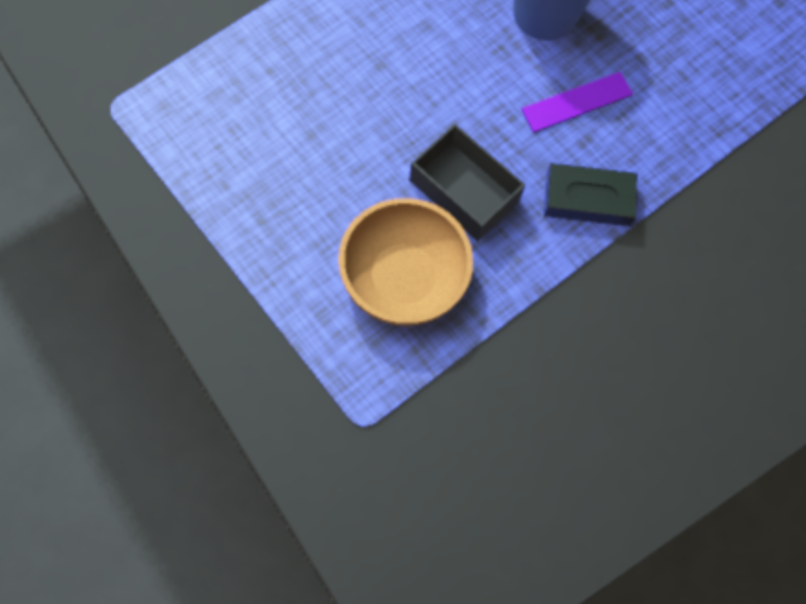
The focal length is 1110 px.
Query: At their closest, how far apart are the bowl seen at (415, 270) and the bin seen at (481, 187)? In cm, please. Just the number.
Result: 1
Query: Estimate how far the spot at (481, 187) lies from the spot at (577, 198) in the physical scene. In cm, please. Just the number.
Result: 8
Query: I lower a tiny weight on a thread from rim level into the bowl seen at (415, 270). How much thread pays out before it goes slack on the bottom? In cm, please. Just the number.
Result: 3
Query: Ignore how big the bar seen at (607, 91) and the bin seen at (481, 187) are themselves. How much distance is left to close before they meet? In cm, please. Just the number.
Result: 6
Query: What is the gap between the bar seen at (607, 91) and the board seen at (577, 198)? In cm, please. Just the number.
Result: 4
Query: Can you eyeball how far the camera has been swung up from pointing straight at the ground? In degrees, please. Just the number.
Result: 20
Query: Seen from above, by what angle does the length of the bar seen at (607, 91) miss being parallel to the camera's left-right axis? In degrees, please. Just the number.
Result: 24
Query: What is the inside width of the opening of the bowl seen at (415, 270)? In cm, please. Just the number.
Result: 10
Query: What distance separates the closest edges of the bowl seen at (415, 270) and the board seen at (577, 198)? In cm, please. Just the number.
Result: 8
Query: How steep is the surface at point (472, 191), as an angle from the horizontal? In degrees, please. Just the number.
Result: 0
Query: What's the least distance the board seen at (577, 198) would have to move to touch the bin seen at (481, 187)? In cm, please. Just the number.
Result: 2
